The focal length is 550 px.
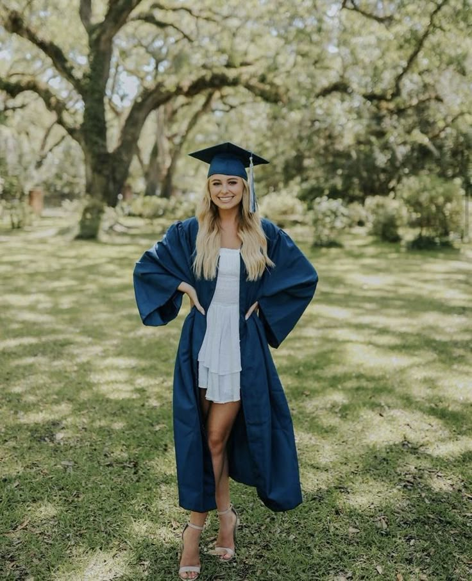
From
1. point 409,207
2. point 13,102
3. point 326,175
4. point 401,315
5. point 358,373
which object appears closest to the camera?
point 358,373

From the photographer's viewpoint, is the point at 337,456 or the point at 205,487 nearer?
the point at 205,487

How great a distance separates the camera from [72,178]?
42.2m

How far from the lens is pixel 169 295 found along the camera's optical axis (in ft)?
9.46

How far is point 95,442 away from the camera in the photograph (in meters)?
4.18

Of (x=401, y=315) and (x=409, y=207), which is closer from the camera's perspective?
(x=401, y=315)

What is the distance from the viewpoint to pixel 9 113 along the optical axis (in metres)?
22.3

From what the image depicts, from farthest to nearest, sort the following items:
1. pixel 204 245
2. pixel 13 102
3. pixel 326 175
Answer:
pixel 13 102
pixel 326 175
pixel 204 245

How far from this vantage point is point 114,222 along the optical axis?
17.5 metres

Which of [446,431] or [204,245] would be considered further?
[446,431]

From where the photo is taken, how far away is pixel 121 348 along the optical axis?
6.41 metres

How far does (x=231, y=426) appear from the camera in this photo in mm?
2914

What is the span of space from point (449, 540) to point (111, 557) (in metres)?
1.85

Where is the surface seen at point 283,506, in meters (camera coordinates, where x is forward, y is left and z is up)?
(2.88, -0.25, -1.13)

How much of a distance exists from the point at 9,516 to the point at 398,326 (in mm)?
5518

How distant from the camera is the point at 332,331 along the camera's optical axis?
7188 millimetres

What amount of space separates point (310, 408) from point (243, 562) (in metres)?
1.98

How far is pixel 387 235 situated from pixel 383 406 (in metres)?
12.0

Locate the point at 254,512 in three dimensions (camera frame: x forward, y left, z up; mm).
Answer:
(3389, -112, -1355)

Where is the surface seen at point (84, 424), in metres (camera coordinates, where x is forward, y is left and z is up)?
(4.43, 1.21, -1.07)

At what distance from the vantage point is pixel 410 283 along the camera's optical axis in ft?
33.4

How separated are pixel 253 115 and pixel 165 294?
2580 centimetres

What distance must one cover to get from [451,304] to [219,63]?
11274 mm
